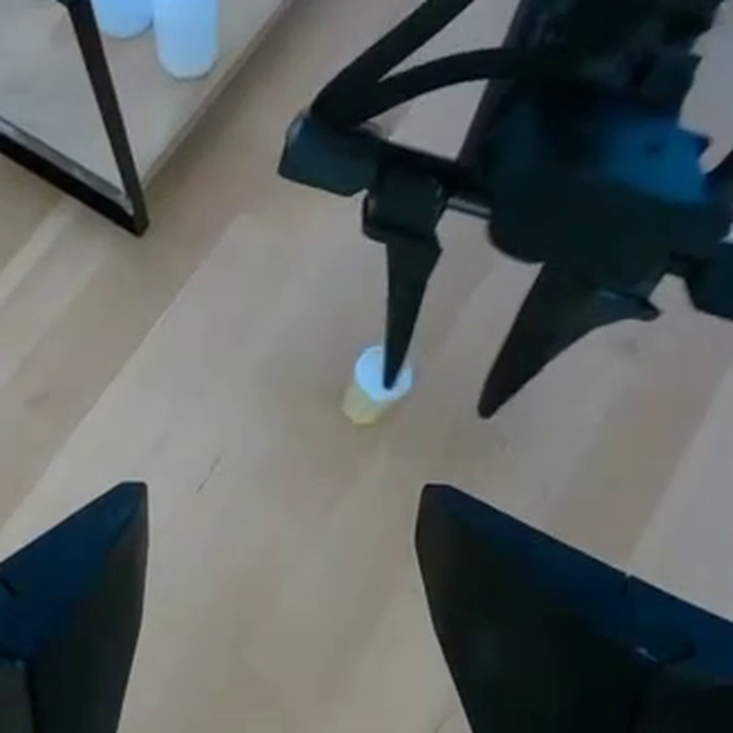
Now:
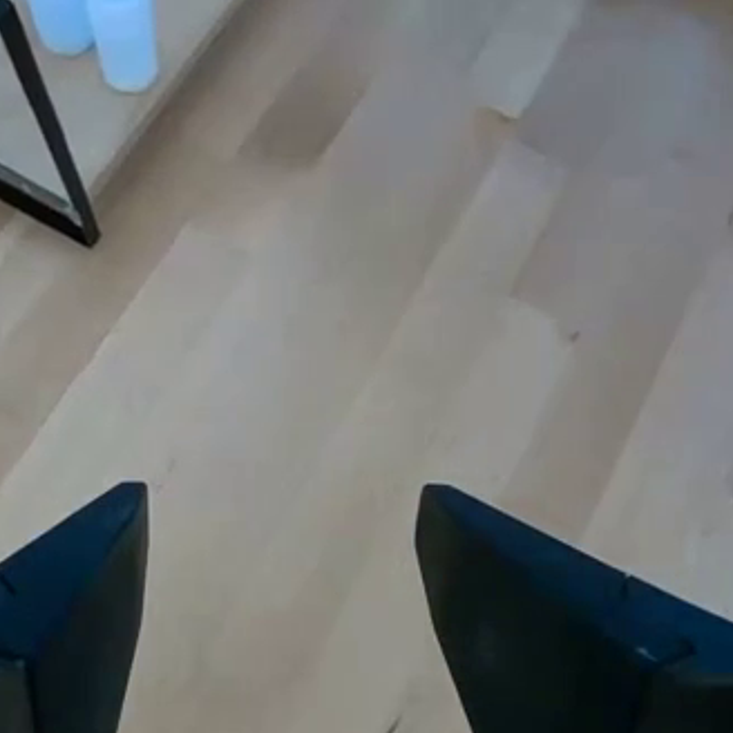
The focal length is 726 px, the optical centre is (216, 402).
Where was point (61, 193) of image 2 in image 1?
[114, 180]
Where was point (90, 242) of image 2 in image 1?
[139, 231]
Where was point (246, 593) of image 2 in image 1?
[286, 597]
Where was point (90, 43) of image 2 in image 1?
[147, 24]
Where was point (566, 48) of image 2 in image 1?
hidden
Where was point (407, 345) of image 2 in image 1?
[459, 351]
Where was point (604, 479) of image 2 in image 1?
[655, 498]
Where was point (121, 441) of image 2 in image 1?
[165, 437]
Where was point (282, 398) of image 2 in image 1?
[329, 400]
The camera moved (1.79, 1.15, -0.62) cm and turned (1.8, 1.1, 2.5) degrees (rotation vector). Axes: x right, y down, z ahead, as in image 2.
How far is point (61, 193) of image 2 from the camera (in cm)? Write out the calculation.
Match in image 1: (114, 180)
Lens distortion: small
Corrected for the turn = (114, 180) rotated by (-1.8, -1.1, -2.5) degrees = (92, 209)
Disparity in x = 92 - 61 = 31 px
Pixels from centre = 92 - 216 = -124 px
Depth = (focal length × move right - pixels from centre × move ahead) / disparity = (726 × 1.79 - (-124) × (-0.62)) / 31 = (1299.54 - 76.88) / 31 = 1222.66 / 31 = 39.4 cm
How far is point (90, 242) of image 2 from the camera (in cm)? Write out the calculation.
Match in image 1: (139, 231)
Lens distortion: small
Corrected for the turn = (139, 231) rotated by (-1.8, -1.1, -2.5) degrees = (119, 258)
Disparity in x = 119 - 90 = 29 px
Pixels from centre = 119 - 216 = -97 px
Depth = (focal length × move right - pixels from centre × move ahead) / disparity = (726 × 1.79 - (-97) × (-0.62)) / 29 = (1299.54 - 60.14) / 29 = 1239.4 / 29 = 42.7 cm
